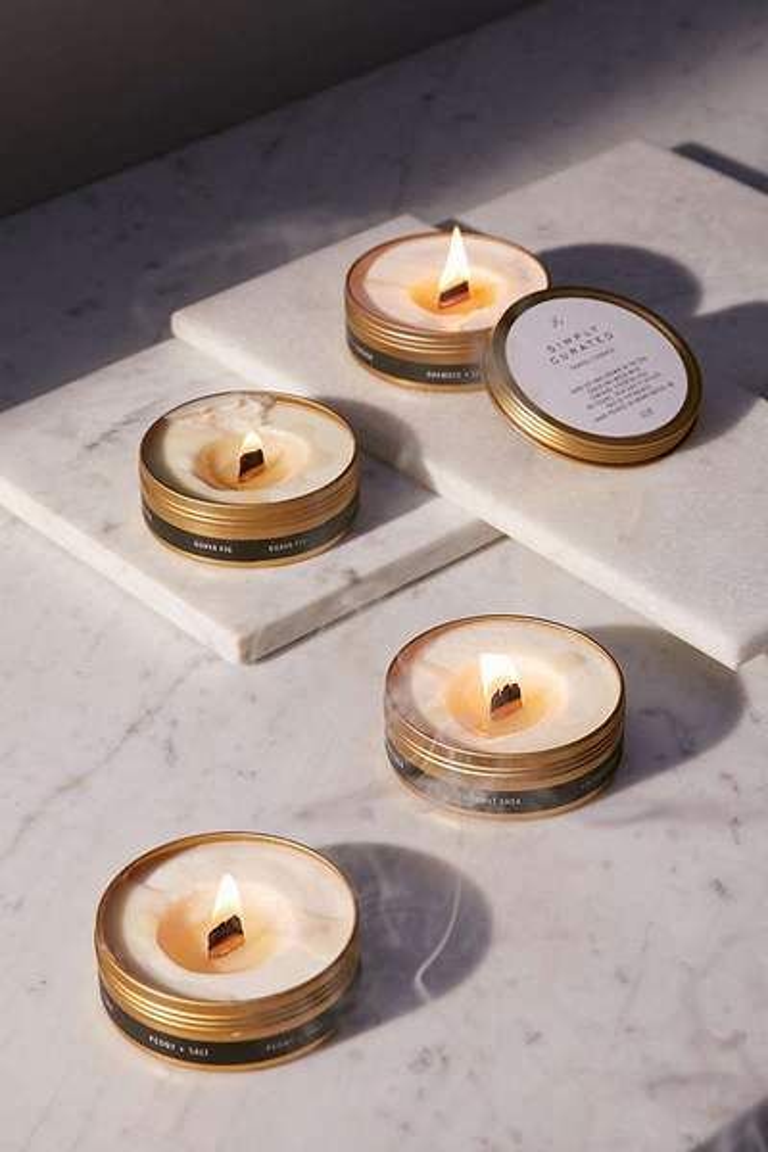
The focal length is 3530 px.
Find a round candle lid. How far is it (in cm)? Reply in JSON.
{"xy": [594, 375], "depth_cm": 128.1}
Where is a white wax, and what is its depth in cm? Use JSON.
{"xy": [267, 912], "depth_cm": 108.8}
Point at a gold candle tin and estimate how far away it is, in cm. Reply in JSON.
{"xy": [221, 1018], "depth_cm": 105.2}
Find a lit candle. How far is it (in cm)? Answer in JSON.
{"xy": [227, 949], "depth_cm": 107.7}
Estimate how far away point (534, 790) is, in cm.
114.8
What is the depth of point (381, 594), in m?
1.26
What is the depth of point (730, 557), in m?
1.23
